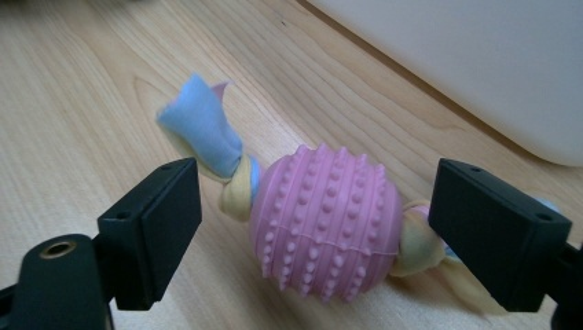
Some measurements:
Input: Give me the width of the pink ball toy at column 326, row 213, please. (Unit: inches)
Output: 1.9 inches
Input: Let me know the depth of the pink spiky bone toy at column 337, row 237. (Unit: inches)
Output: 3.8 inches
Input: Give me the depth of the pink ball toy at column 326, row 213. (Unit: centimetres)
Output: 9.6 centimetres
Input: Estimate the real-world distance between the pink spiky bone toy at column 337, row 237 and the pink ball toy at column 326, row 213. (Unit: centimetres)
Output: 0.9 centimetres
